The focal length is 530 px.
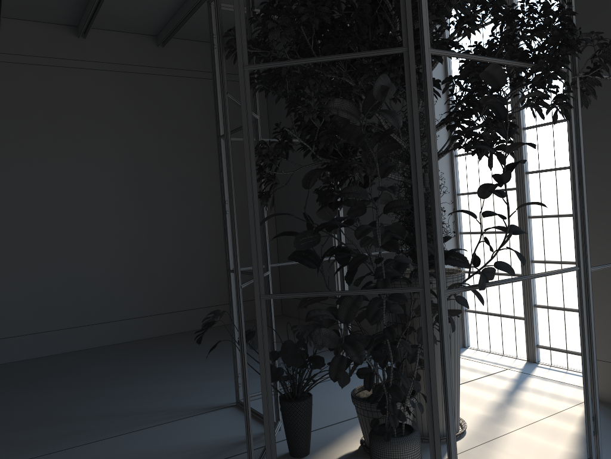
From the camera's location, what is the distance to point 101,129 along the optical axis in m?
7.25

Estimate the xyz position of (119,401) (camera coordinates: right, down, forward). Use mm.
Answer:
(-1683, 1554, 4793)

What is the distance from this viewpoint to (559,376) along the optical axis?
4.63 metres

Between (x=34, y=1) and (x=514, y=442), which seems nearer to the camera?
(x=514, y=442)

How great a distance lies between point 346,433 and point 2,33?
6368 millimetres

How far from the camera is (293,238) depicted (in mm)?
8153

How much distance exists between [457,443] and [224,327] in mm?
4979

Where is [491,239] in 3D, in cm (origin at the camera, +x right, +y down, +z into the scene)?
(191, 11, 544)

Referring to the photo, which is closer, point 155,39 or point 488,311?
point 488,311

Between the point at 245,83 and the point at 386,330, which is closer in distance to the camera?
the point at 245,83

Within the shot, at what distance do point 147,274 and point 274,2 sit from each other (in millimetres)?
5067

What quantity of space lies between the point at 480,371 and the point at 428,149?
3.19 metres

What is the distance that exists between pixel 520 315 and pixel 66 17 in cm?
649

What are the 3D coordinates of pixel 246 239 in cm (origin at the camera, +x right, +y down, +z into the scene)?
(-94, 16, 834)

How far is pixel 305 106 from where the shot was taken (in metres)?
2.90

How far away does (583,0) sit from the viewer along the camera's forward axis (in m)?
3.88

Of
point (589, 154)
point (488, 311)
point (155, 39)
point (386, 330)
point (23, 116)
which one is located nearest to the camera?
point (386, 330)

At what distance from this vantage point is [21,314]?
22.0ft

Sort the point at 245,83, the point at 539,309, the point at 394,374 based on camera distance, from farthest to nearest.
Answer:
the point at 539,309
the point at 394,374
the point at 245,83

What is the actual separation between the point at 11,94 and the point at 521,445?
6817 mm

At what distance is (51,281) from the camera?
689 cm

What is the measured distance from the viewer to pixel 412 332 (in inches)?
137

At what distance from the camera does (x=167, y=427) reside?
4.07 m
